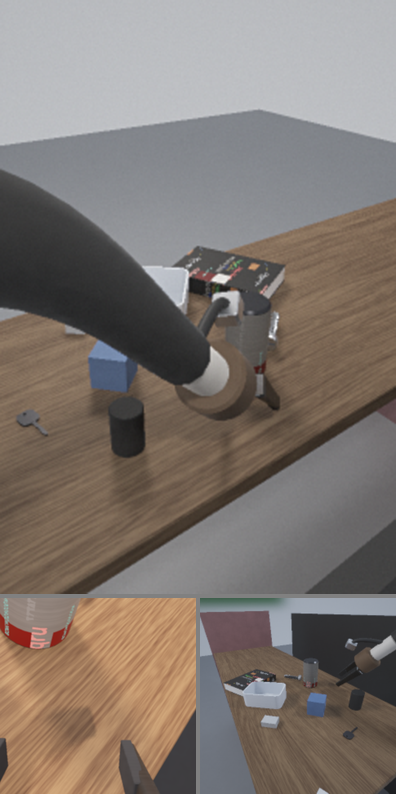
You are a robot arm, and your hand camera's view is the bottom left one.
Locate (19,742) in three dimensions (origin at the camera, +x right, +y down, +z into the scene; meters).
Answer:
(-0.058, 0.034, 0.173)

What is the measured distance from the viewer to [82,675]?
0.693 feet

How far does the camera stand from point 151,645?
25.0cm

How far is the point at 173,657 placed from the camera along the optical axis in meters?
0.253

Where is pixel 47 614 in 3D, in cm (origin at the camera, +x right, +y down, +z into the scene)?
(-3.5, -5.6, 16.4)

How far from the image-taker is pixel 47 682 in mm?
198

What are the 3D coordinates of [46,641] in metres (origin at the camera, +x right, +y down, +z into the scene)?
(-0.043, -0.045, 0.194)

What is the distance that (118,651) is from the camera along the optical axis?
0.234 m

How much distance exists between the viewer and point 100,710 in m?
0.204

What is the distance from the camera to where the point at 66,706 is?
0.642 feet

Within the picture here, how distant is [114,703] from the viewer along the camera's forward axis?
211 millimetres

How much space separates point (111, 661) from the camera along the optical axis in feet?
0.744
